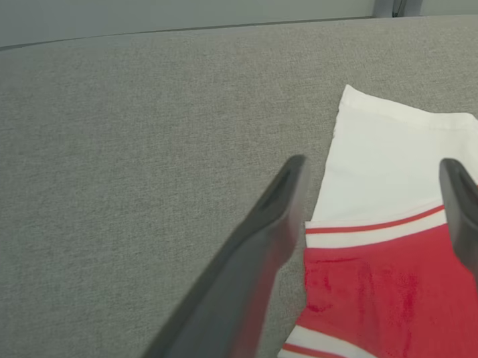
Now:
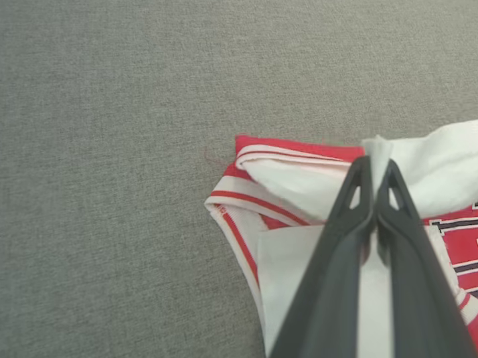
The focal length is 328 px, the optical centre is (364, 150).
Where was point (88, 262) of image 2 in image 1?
out of view
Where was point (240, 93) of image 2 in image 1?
[313, 211]
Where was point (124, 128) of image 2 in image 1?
[202, 263]
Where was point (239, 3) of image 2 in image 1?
[312, 97]
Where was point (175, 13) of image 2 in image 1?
[250, 117]
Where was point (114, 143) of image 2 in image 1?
[192, 281]
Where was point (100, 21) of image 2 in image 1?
[180, 135]
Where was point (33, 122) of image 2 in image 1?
[120, 258]
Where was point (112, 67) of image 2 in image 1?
[191, 189]
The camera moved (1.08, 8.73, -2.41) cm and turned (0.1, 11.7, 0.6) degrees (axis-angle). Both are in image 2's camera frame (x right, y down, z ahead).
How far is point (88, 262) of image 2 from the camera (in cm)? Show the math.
Same point in image 1: out of view, so can't triangulate
Estimated depth ~ 16.8 cm
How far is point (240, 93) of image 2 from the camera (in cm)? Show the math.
Same point in image 1: (313, 211)
Lens distortion: small
With the camera's turn undone = (313, 211) rotated by (-0.1, -11.7, -0.6) degrees = (242, 216)
Disparity in y = 216 - 93 = 123 px
Pixels from centre = 216 - 150 = 66 px
Depth = (focal length * move down - pixels from centre * move ahead) / disparity = (328 * 8.73 - 66 * (-2.41)) / 123 = (2863.44 - (-159.06)) / 123 = 3022.5 / 123 = 24.6 cm
